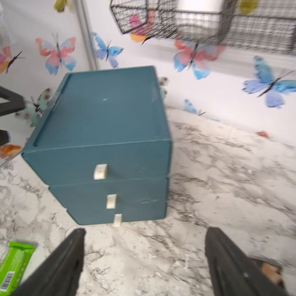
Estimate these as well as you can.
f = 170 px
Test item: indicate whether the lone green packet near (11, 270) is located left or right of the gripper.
left
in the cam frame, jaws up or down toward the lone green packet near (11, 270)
down
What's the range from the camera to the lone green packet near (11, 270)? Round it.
around 31 cm
